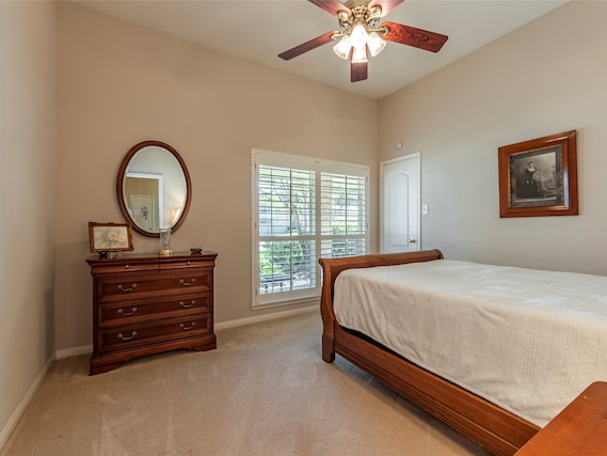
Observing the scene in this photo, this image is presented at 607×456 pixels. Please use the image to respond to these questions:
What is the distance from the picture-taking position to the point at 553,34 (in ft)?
8.72

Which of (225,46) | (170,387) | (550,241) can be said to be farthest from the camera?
(225,46)

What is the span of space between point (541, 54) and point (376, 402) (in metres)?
3.34

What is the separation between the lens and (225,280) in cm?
339

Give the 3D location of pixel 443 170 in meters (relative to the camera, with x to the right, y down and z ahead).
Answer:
(1.72, -0.71, 3.66)

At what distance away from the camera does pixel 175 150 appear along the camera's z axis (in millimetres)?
3121

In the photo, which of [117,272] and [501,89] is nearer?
[117,272]

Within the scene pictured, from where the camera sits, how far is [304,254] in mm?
3884

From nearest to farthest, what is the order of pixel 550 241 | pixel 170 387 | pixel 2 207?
pixel 2 207, pixel 170 387, pixel 550 241

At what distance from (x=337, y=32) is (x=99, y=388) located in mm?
3026

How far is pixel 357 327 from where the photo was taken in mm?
2164

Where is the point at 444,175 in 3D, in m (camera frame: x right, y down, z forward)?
(1.73, -0.64, 3.64)

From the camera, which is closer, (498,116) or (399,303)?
(399,303)

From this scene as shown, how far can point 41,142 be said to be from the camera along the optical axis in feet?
7.52

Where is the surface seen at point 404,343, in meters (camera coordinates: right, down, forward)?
(0.61, 0.69, 1.79)

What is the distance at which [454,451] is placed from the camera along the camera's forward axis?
1.49 metres

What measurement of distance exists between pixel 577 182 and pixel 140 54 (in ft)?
13.7

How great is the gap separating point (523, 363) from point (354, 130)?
3709 mm

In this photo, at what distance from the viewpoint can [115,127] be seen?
9.40ft

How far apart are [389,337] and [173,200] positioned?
2420 millimetres

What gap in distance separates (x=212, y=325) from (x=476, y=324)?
7.20 ft

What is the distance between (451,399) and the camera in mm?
1504
